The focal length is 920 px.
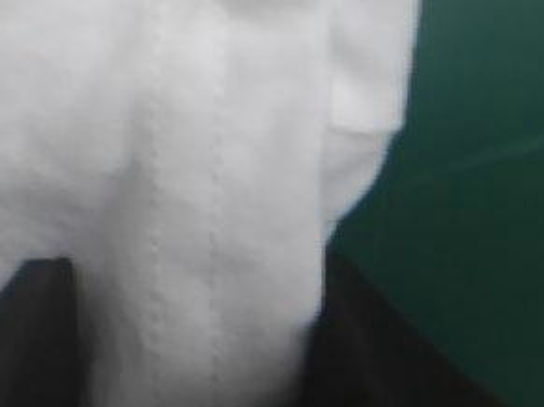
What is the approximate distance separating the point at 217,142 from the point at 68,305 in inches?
1.14

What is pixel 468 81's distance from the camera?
10.5 cm

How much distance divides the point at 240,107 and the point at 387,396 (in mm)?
32

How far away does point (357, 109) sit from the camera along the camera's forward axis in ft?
0.339

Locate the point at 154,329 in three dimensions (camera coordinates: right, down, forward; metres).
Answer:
(-0.013, 0.014, 0.107)

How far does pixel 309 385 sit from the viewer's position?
0.112 m

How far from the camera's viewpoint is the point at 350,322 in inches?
3.99

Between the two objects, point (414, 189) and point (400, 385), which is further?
point (414, 189)

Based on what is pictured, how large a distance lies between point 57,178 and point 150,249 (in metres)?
0.013

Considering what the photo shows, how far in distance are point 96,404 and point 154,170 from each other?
1.33 inches

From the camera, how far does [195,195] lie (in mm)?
101

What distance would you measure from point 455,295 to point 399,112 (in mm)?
27

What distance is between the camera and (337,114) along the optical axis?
103 millimetres

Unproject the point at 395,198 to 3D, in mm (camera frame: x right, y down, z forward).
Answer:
(14, -1, 112)

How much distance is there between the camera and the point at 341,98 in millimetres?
103

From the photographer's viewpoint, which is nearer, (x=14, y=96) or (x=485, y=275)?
(x=14, y=96)

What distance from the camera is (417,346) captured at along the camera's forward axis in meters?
0.097

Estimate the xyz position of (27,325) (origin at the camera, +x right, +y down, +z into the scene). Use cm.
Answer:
(-2.6, 1.3, 9.8)

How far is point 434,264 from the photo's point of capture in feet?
0.383
